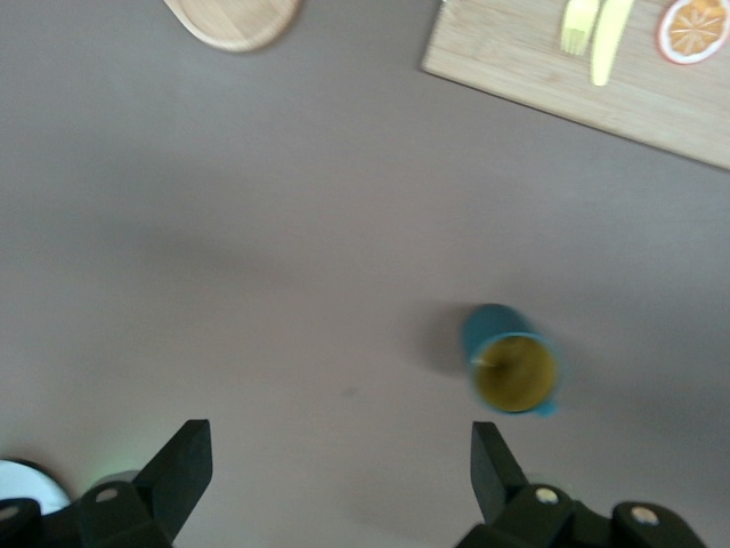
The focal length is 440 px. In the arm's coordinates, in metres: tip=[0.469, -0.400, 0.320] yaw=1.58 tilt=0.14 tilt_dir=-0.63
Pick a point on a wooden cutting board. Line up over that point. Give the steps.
Wooden cutting board: at (495, 46)
Where the gripper would land: (384, 275)
Offset right in the image ≈ 0.108 m
Offset up in the image ≈ 0.224 m
Image right, in the arm's axes = (cos(yaw), sin(yaw)) = (cos(1.58), sin(1.58)) = (-0.009, 1.000)
Image up, in the arm's axes = (-sin(yaw), cos(yaw)) = (-1.000, -0.009)
Move = offset right * image right + offset up * image up = 0.108 * (-0.009, 1.000) + 0.224 * (-1.000, -0.009) = (-0.225, 0.106) m
Target = tip + move = (0.469, -0.400) + (-0.225, 0.106) = (0.244, -0.294) m
Distance to move = sqrt((-0.225)^2 + 0.106^2) = 0.249 m
Lined up to begin with (within 0.02 m)? 0.249 >= 0.02, so no
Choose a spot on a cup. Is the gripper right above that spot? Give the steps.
Cup: at (513, 364)
Where the gripper would land: (384, 275)
Offset right in the image ≈ 0.137 m
Offset up in the image ≈ -0.091 m
Image right, in the arm's axes = (cos(yaw), sin(yaw)) = (cos(1.58), sin(1.58)) = (-0.009, 1.000)
Image up, in the arm's axes = (-sin(yaw), cos(yaw)) = (-1.000, -0.009)
Move = offset right * image right + offset up * image up = 0.137 * (-0.009, 1.000) + (-0.091) * (-1.000, -0.009) = (0.090, 0.138) m
Target = tip + move = (0.469, -0.400) + (0.090, 0.138) = (0.559, -0.262) m
Distance to move = sqrt(0.090^2 + 0.138^2) = 0.165 m
Lined up (within 0.02 m)? 0.165 >= 0.02, so no
